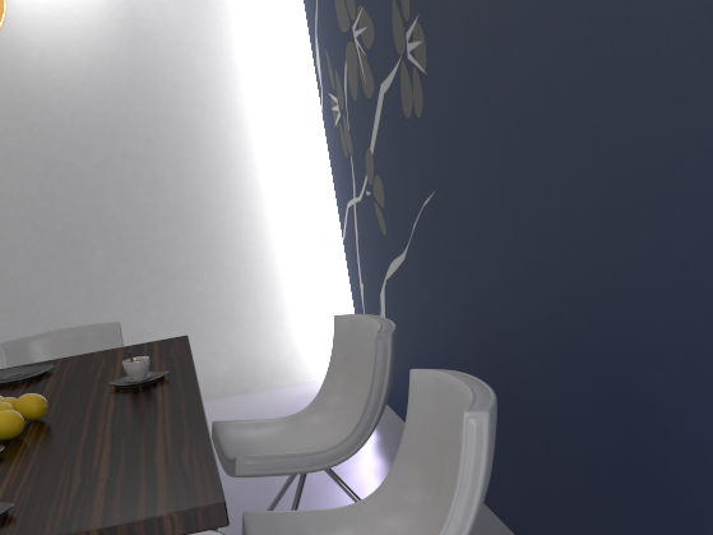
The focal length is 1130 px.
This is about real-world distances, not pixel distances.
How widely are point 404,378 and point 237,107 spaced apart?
6.79 feet

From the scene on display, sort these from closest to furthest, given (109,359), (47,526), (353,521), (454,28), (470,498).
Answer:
(47,526) < (470,498) < (353,521) < (454,28) < (109,359)

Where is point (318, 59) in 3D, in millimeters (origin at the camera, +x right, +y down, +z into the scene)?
(-206, -1127, 6077)

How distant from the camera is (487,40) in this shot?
3194mm

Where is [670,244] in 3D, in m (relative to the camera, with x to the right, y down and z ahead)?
(0.63, -0.05, 2.32)

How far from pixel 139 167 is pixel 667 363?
176 inches

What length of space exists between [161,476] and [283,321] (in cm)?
430

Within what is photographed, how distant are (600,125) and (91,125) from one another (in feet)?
14.3

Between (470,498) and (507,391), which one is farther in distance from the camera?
(507,391)

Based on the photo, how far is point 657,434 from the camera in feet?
8.47

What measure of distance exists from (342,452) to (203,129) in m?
3.38

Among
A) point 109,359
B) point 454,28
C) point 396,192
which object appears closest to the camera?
point 454,28

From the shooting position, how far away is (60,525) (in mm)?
2150

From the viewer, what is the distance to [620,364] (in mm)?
2710

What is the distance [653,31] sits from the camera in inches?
86.8

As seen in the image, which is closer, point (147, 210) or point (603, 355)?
point (603, 355)

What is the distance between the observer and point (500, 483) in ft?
13.1

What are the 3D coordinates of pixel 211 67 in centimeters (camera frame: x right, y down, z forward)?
(-84, -116, 646)

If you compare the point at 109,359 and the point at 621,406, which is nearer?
the point at 621,406

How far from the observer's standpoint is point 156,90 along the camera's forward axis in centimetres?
641

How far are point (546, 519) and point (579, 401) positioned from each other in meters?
0.64

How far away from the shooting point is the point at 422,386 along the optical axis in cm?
289

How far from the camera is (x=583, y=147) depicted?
8.74 feet
